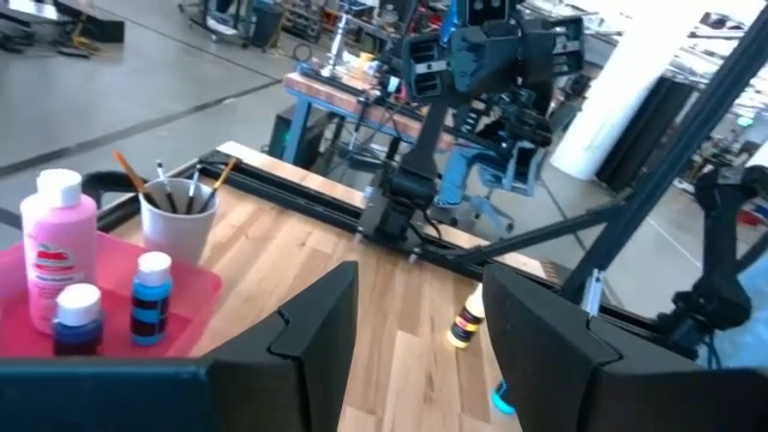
If the camera had to face away from the thin paintbrush at [135, 178], which way would it rotate, left or right?
Answer: right
Which way should the gripper drift, right or left, to steer clear of the tray at [25, 342]?
Answer: right
